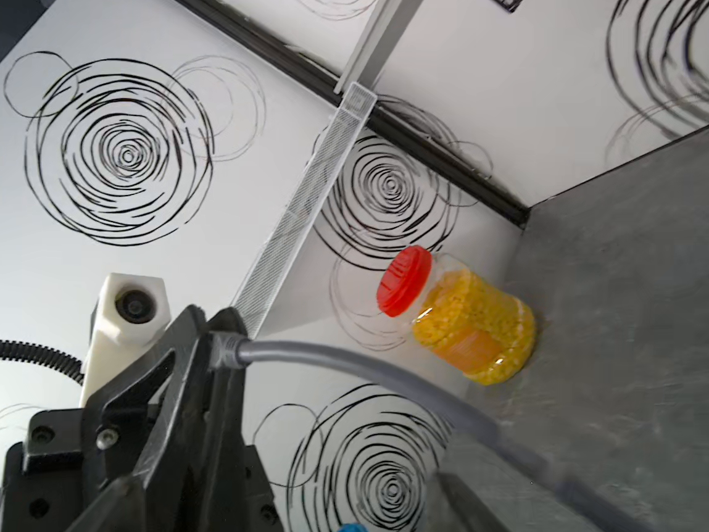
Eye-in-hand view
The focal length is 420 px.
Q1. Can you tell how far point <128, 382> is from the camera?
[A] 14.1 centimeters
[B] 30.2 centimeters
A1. A

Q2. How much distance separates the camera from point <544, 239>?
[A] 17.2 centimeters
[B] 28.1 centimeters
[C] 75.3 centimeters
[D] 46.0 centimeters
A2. C

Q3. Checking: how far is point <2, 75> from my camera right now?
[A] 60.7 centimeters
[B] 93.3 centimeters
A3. A

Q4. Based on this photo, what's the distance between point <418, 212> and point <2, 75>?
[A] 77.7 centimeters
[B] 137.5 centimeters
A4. A

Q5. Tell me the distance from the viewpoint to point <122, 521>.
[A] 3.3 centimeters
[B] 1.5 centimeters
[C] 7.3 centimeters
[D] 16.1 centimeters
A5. C

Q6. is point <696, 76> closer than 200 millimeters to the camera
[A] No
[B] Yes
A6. A

